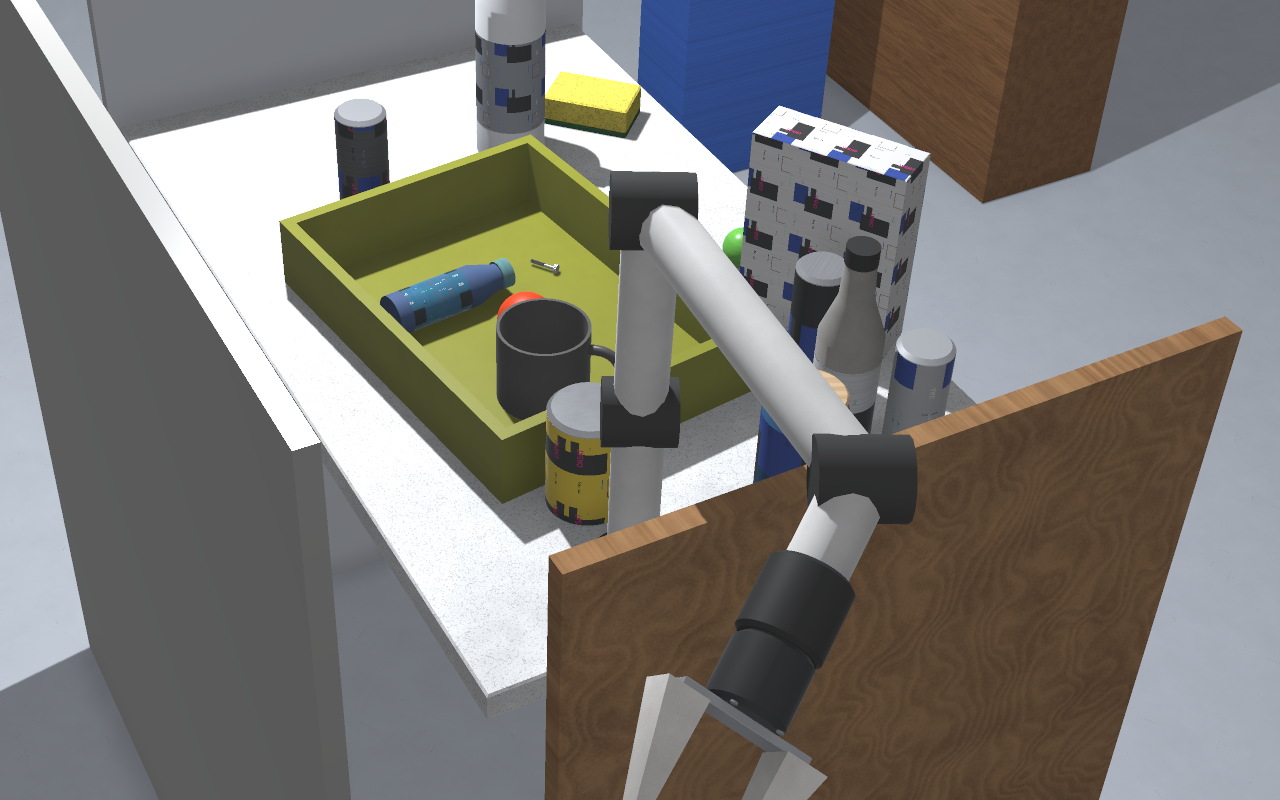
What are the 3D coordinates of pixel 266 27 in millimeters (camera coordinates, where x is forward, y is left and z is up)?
(2162, 425, 424)

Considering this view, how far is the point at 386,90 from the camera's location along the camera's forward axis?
2.23 metres

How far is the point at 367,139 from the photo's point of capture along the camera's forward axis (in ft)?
6.34

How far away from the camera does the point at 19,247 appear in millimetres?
2098

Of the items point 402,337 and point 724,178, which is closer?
point 402,337

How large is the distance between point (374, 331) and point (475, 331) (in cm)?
12.5

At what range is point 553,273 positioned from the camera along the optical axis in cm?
195.7

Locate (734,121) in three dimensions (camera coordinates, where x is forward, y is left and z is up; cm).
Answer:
(352.3, -17.5, 51.6)

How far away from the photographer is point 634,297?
138.5 cm

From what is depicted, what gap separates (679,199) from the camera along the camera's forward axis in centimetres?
132.4

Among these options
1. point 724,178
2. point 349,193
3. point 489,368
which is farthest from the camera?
point 724,178

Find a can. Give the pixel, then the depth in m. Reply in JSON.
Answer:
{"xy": [919, 379], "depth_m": 1.668}

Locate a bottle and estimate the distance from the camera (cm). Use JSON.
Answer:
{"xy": [447, 294], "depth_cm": 186.2}

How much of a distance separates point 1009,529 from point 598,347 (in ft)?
1.46

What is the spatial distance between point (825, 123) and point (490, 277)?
0.36 meters

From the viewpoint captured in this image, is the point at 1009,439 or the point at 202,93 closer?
the point at 1009,439

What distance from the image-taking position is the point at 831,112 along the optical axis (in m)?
3.79

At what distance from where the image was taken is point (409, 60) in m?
2.29

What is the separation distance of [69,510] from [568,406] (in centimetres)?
100.1
